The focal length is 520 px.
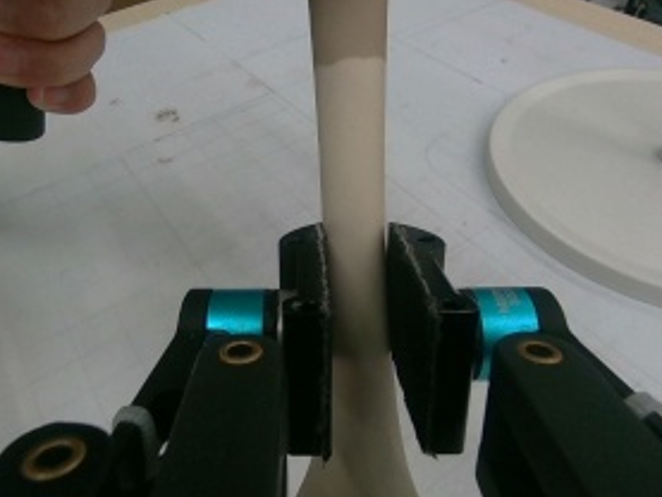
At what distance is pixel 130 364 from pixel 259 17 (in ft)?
1.25

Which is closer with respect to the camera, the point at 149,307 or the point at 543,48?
the point at 149,307

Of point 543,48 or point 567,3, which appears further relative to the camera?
point 567,3

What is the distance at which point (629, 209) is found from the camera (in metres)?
0.28

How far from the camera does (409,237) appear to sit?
9.2 cm

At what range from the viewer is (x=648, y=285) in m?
0.25

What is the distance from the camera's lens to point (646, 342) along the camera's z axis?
23.6 centimetres

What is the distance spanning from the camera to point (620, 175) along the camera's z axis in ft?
0.98

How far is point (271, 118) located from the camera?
0.37 m

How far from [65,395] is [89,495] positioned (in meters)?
0.21

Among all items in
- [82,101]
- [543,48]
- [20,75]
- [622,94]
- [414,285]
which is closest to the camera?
[414,285]

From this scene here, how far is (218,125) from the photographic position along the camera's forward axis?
369mm

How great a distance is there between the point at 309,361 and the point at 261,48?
0.42m

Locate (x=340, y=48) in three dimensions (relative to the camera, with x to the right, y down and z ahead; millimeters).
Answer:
(2, -35, 90)

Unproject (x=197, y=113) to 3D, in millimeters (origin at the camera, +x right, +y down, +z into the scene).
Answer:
(-100, -101, 382)

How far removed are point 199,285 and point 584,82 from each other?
29.4 centimetres

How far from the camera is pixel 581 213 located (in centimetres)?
27.7
